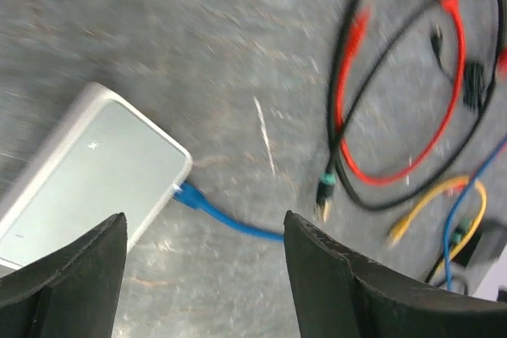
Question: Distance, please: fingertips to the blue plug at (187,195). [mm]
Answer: 91mm

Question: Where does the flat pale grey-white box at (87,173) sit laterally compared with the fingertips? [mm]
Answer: 61mm to the left

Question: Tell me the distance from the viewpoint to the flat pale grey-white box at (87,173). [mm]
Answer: 188mm

